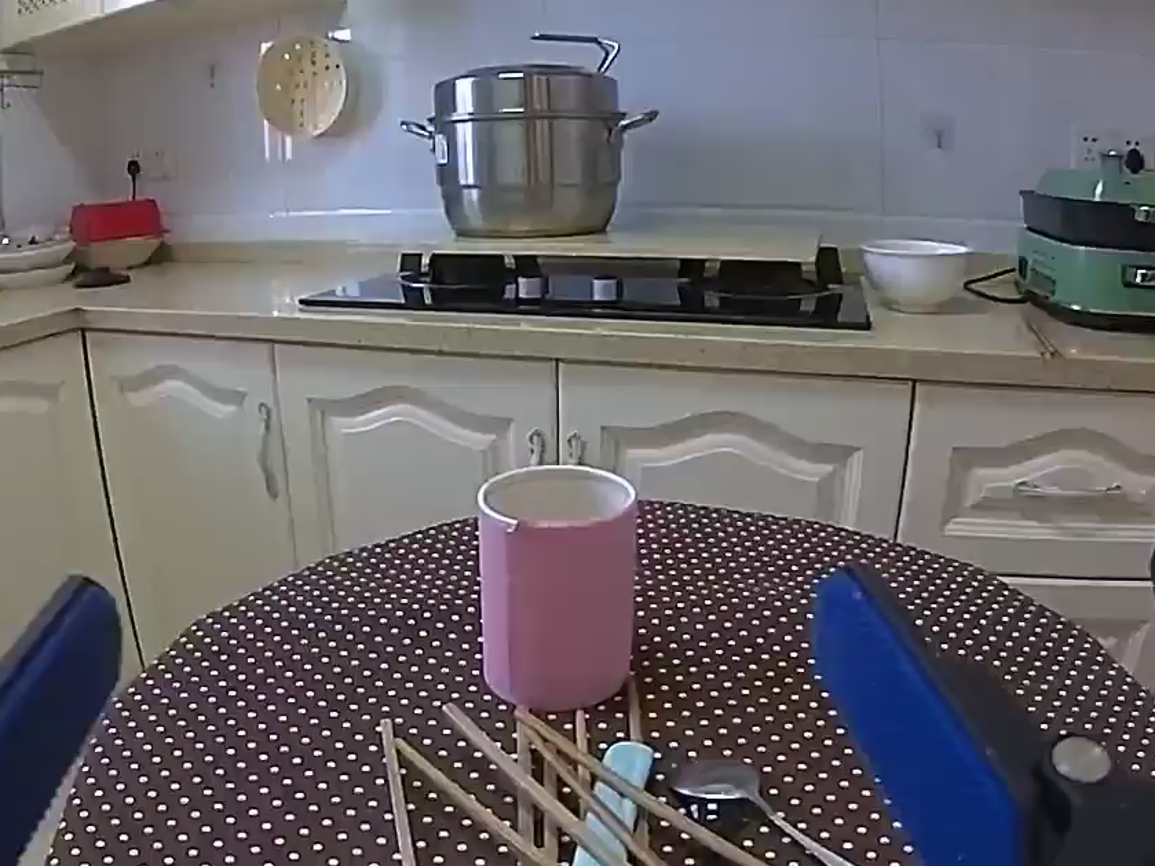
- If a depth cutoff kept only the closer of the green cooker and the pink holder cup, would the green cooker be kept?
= no
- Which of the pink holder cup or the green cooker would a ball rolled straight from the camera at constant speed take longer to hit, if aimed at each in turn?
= the green cooker
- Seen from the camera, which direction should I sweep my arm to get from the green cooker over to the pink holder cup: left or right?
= left
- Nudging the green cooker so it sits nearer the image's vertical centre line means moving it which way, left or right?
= left
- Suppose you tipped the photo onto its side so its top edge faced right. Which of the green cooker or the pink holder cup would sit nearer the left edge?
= the pink holder cup
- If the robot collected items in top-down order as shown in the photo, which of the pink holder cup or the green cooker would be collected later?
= the pink holder cup
